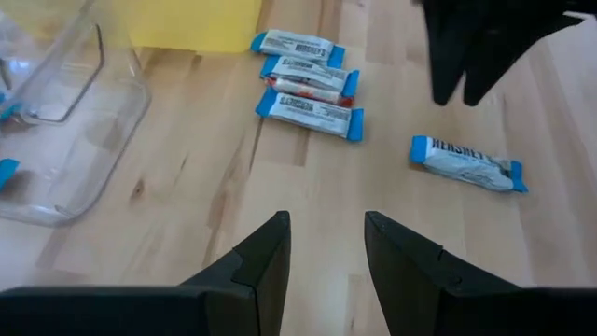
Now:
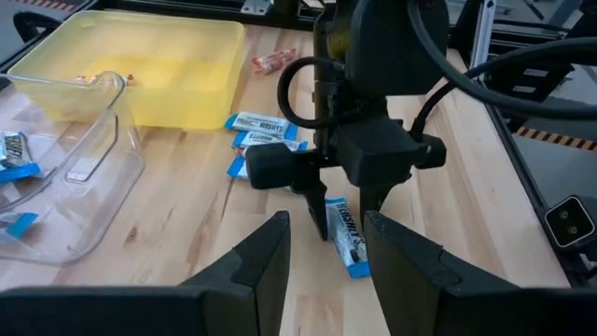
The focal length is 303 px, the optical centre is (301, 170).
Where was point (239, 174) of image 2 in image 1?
[270, 112]
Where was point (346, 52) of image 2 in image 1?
moved
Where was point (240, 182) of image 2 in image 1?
[271, 123]
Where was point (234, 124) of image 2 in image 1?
[262, 46]
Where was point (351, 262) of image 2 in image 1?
hidden
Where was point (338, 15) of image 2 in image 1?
moved
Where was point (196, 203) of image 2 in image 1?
[216, 151]
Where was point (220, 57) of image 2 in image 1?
out of view
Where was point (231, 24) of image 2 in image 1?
out of view
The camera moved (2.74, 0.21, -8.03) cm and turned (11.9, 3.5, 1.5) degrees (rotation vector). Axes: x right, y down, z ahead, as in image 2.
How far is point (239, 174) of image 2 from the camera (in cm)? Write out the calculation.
In image 1: (270, 112)
Lens distortion: small
Without the rotation = (270, 112) rotated by (-11.9, -3.5, -1.5) degrees = (251, 176)
Disparity in x = 251 − 239 = 12 px
Pixels from centre = 251 − 301 = -50 px
Depth = (focal length × move right − pixels from centre × move ahead) / disparity = (303 × 2.74 − (-50) × (-8.03)) / 12 = (830.22 − 401.5) / 12 = 428.72 / 12 = 35.7 cm
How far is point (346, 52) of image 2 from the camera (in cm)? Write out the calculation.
In image 1: it moved, so can't triangulate
Depth ≈ 18.1 cm
